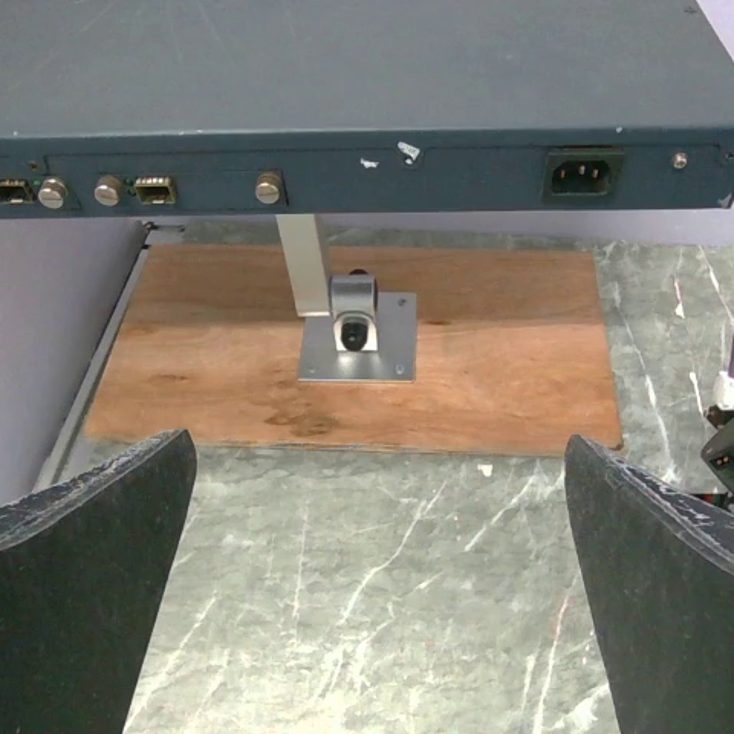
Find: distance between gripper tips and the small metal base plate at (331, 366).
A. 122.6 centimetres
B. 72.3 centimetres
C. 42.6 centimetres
C
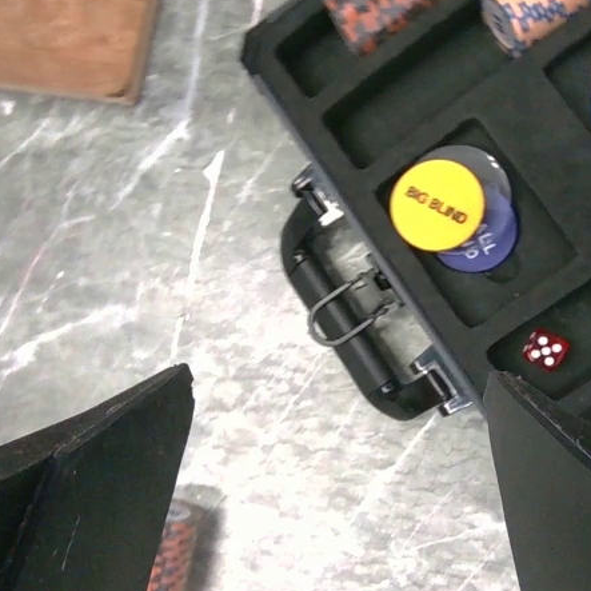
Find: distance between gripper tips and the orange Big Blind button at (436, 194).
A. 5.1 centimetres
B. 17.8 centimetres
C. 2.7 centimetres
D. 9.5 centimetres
B
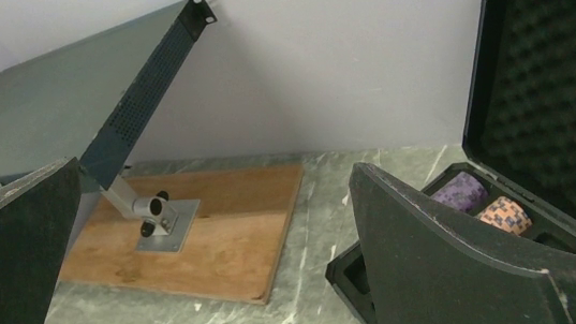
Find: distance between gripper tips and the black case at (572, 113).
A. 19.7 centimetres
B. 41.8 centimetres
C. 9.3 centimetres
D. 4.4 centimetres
B
